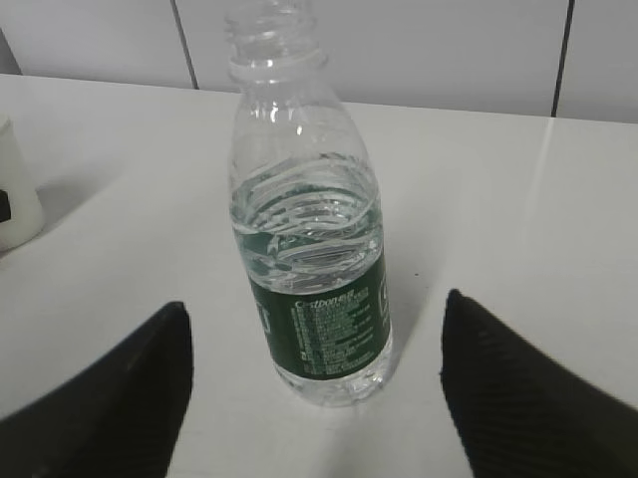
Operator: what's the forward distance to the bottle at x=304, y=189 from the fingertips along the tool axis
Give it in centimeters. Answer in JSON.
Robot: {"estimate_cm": 7.0}
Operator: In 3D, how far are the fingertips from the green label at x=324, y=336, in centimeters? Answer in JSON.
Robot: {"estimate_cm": 8.3}
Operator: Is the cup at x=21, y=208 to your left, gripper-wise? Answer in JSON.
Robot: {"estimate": true}
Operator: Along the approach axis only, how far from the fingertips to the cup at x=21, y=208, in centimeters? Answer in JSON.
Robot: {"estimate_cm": 25.0}
